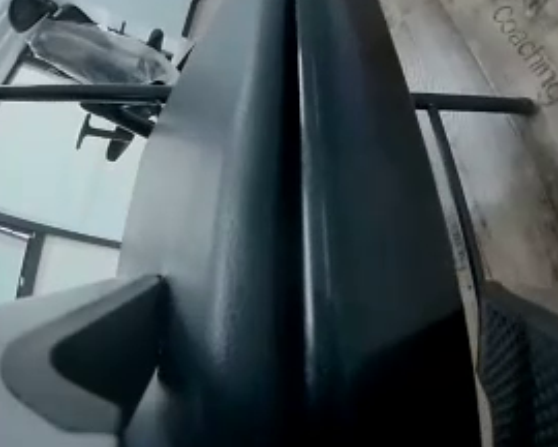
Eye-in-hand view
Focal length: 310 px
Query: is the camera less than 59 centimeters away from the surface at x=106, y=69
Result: No
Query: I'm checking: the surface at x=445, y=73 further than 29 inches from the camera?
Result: No
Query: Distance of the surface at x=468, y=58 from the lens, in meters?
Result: It's 0.426 meters away.
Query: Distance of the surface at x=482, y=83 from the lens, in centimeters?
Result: I'd say 40.5 centimeters.
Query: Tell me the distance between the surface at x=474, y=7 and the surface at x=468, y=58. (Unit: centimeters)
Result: I'd say 11.3 centimeters.
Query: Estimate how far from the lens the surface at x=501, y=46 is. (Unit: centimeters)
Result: 37.1 centimeters or so.
